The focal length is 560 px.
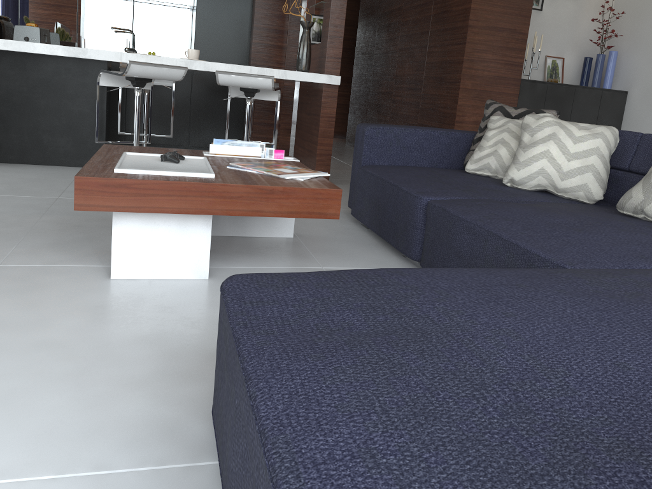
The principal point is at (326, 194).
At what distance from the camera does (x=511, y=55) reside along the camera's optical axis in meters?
4.61

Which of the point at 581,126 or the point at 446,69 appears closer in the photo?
the point at 581,126

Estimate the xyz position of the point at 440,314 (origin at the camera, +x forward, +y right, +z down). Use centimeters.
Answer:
(89, 18, 19)

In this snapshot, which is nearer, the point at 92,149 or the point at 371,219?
the point at 371,219

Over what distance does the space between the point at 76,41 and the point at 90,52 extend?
2267 millimetres

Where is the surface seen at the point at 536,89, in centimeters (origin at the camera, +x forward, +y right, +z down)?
(478, 179, -89)

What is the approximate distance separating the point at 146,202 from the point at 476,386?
1233mm

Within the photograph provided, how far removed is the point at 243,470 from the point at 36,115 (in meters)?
3.45

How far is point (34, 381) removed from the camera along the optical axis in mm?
1161

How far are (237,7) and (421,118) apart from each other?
1946 millimetres

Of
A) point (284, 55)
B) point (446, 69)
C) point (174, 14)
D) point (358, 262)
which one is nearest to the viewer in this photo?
point (358, 262)

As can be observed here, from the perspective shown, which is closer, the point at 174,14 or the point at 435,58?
the point at 435,58

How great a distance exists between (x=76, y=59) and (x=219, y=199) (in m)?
2.40

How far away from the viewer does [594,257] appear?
4.69 ft

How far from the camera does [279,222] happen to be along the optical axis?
2.45m

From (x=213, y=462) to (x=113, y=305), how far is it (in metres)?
0.74

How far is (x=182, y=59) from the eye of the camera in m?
3.54

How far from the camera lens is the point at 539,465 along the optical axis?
542mm

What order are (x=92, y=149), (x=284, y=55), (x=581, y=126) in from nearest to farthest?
(x=581, y=126) → (x=92, y=149) → (x=284, y=55)

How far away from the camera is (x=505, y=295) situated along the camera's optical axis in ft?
3.28

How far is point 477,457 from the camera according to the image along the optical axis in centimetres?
55

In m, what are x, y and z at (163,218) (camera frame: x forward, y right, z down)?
(1.78, -0.51, 0.08)

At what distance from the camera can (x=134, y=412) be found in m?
1.09
